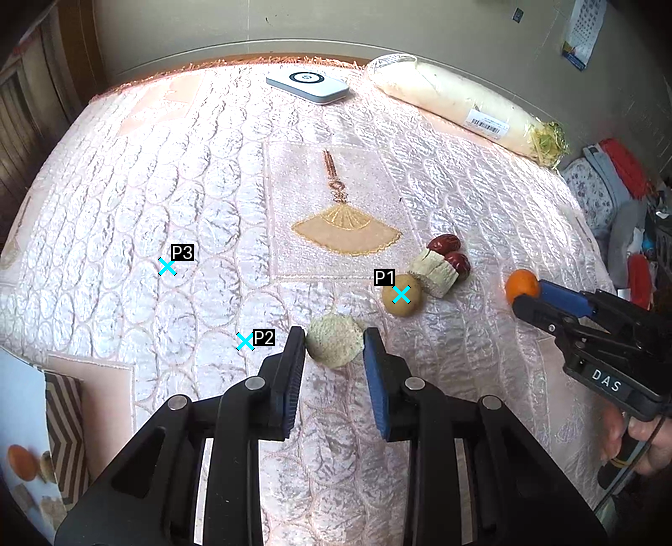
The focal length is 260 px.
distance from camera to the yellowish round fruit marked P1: 141 mm.
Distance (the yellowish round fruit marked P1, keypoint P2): 91 mm.
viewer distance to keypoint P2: 135 mm.
